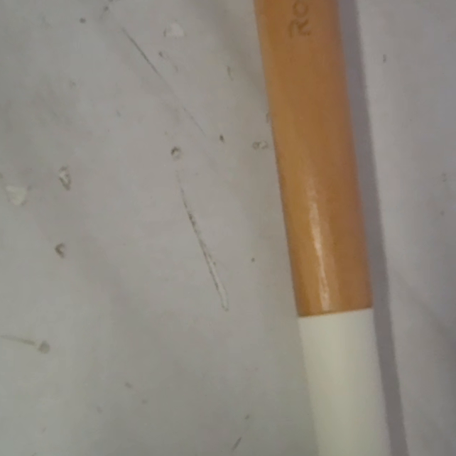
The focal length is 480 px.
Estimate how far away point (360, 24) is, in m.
0.135
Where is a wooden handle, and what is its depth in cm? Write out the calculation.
Location: (313, 161)
Opposite edges: (266, 83), (345, 74)
Span in pixels = √((345 - 266)² + (83 - 74)²) = 80 px
Physical span ≈ 1.9 cm
Depth = focal length · physical span / span in pixels = 480 · 1.9 / 80 = 11.4 cm
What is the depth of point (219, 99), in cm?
12.2
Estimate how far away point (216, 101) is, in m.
0.122
